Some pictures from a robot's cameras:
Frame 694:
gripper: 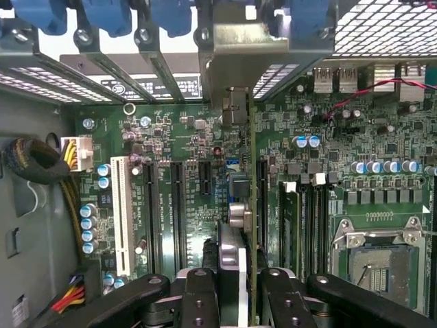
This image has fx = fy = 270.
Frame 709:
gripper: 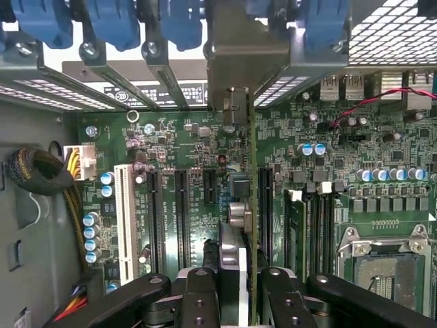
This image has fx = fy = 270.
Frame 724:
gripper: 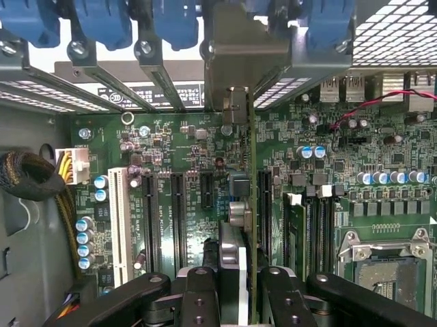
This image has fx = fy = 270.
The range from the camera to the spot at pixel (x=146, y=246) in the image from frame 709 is 20.0 centimeters.
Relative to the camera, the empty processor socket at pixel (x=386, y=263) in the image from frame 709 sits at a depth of 20.8 centimeters.
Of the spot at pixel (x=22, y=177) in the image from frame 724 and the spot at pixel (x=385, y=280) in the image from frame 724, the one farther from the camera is the spot at pixel (x=385, y=280) in the image from frame 724.
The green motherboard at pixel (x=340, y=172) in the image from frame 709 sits 20.3 centimeters from the camera.
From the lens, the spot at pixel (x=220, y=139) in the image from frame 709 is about 19.8 centimeters away.
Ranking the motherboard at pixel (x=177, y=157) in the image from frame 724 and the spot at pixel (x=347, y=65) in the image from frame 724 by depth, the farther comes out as the motherboard at pixel (x=177, y=157) in the image from frame 724.
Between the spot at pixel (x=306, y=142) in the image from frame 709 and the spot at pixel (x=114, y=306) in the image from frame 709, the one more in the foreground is the spot at pixel (x=114, y=306) in the image from frame 709.
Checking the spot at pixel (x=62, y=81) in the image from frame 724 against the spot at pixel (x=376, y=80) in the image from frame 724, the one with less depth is the spot at pixel (x=62, y=81) in the image from frame 724.
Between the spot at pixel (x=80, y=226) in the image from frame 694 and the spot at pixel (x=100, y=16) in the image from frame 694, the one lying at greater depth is the spot at pixel (x=80, y=226) in the image from frame 694.
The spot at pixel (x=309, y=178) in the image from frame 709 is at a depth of 20.3 centimeters.
